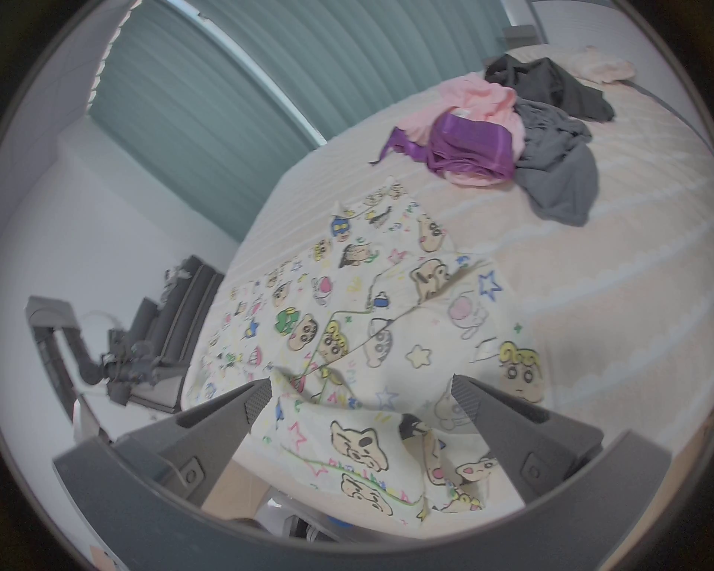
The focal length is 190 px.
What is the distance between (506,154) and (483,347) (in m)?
0.210

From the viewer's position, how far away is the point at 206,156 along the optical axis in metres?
1.284

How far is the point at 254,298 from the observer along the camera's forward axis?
1.349 ft

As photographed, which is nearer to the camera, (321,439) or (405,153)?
(321,439)

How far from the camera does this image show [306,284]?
0.316 meters

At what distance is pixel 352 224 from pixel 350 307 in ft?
0.548

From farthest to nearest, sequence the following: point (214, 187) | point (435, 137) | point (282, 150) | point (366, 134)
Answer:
point (214, 187), point (282, 150), point (366, 134), point (435, 137)

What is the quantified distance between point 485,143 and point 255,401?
313 millimetres

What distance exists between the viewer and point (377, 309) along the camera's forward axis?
205 millimetres

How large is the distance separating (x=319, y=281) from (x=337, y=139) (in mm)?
1022

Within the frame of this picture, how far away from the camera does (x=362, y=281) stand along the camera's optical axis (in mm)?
243

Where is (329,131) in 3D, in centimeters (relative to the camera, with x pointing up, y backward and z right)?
(117.6, -120.5, -20.3)

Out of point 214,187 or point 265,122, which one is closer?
point 265,122

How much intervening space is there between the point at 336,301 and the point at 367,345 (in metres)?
0.076

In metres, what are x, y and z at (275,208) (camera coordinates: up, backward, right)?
(0.338, -0.759, -0.349)

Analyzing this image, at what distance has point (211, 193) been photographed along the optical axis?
1.618 metres

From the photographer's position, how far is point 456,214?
0.728ft

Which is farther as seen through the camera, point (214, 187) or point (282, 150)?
point (214, 187)

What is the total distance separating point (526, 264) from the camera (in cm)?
14.6

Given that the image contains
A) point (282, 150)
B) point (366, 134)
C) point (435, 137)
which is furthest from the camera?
point (282, 150)

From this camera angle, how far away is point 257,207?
185.7 cm

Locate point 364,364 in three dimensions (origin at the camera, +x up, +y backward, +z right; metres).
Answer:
(-0.081, -0.192, 0.008)

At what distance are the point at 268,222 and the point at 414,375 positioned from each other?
0.757 m
